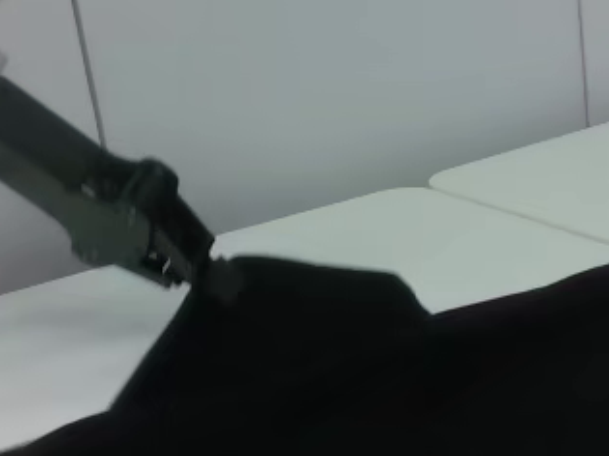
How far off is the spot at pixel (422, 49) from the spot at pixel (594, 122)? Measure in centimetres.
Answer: Estimated: 17.6 cm.
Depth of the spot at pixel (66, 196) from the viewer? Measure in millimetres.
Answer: Looks like 556 mm.
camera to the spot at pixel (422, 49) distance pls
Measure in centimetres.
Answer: Maybe 90.7 cm.
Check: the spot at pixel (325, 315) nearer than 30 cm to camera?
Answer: no
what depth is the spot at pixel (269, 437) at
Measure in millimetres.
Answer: Approximately 488 mm.
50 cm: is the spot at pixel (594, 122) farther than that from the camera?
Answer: yes
